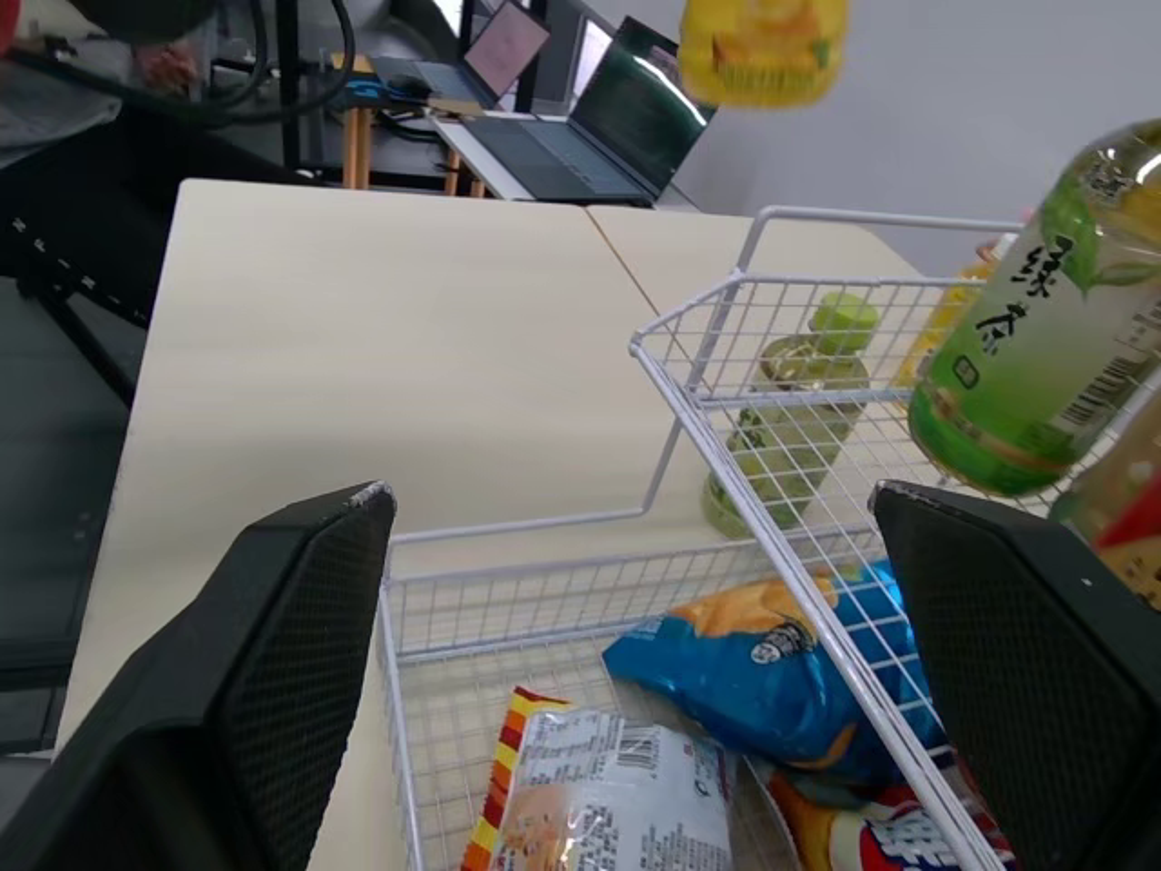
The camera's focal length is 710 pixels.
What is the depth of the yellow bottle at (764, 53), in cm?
20.9
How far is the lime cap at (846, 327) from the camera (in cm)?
36.7
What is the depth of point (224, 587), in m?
0.068
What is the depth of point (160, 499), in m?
0.372
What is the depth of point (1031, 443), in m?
0.243
